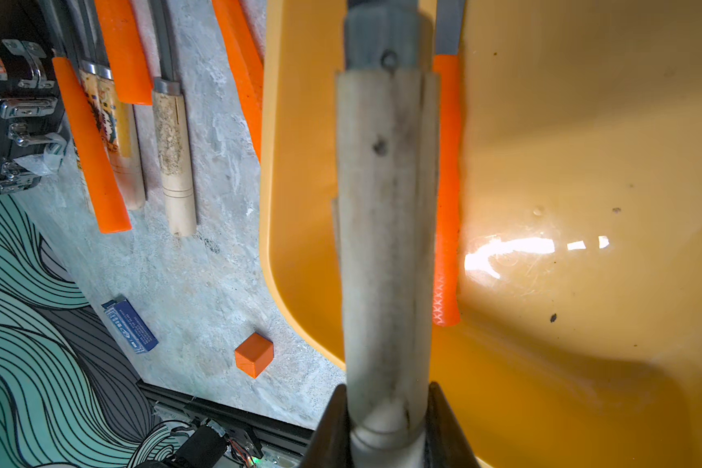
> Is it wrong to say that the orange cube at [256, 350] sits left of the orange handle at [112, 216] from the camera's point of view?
Yes.
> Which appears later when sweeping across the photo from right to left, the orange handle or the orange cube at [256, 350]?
The orange handle.
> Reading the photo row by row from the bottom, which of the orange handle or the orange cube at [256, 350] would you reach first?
The orange cube.
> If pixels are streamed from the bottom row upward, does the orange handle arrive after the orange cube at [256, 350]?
Yes.
